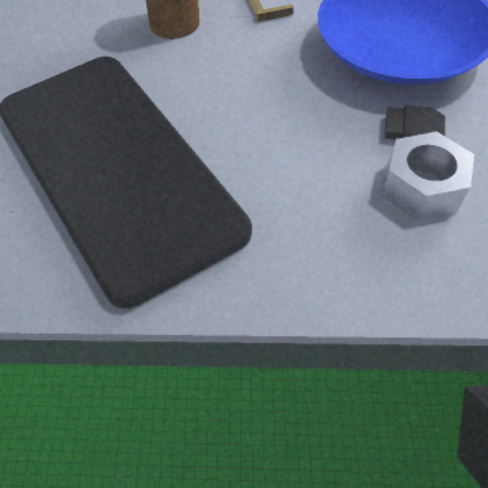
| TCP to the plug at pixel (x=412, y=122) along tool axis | 17.0 cm |
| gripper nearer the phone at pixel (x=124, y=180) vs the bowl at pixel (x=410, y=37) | the phone |
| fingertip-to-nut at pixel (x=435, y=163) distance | 19.2 cm |
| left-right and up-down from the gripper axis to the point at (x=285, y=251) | 3.9 cm to the right; 0.4 cm up |
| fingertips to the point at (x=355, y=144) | 19.7 cm |
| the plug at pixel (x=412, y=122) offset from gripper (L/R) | 10.1 cm to the right |
